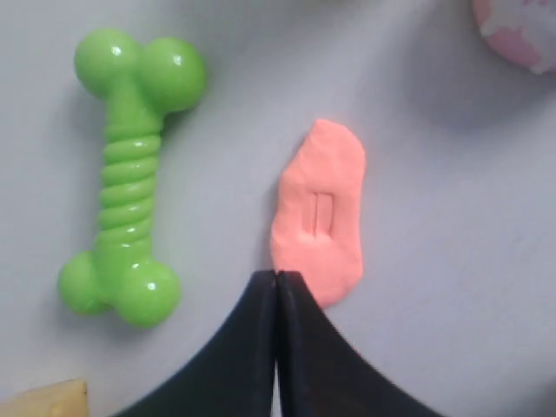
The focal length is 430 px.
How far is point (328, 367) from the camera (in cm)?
7.2
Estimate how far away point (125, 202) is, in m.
0.192
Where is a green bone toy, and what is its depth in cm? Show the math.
Location: (149, 82)
Edges: (111, 307), (143, 46)
Apparent size = sqrt((143 - 111)^2 + (307 - 46)^2) = 263 px
Real size ≈ 11.7 cm
Distance = focal length * real size / apparent size = 430 * 11.7 / 263 = 19.1 cm
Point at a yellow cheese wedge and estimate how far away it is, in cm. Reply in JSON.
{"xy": [64, 399], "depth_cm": 21.6}
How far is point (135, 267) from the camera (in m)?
0.195
